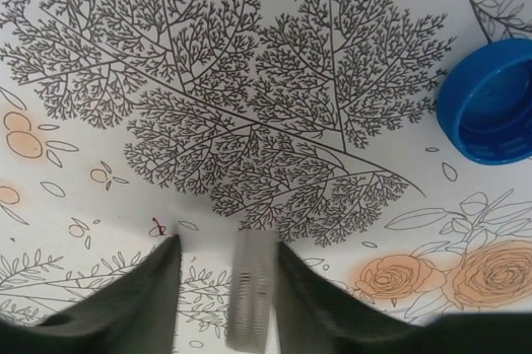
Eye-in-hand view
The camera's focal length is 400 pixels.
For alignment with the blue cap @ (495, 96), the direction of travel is right.
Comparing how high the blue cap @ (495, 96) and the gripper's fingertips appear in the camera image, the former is higher.
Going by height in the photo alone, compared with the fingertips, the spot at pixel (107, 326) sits lower.
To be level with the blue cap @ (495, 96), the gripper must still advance 1cm.
